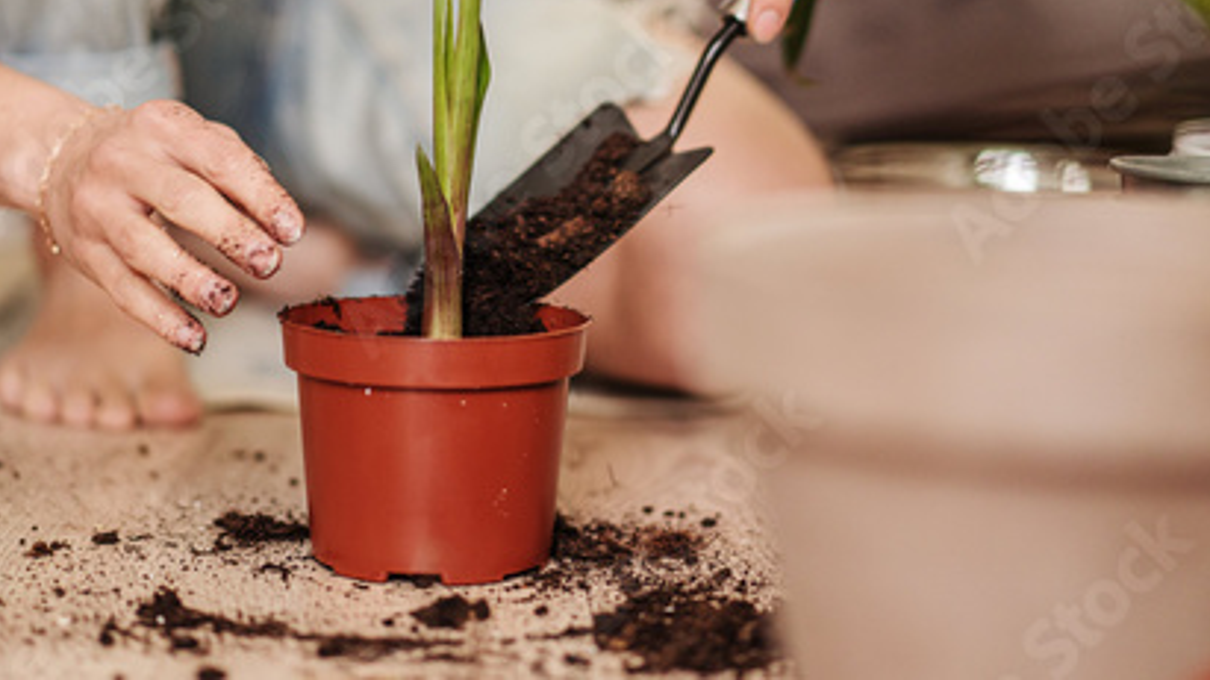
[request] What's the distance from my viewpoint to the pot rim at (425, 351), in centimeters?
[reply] 96.1
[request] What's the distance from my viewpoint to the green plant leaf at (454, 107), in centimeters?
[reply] 99.4
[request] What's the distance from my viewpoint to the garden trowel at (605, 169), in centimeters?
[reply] 107.1
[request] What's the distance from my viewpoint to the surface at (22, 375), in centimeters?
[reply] 131.0
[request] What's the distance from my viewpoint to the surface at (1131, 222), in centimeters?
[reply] 67.5
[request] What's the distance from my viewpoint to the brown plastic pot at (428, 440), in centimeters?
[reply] 97.3
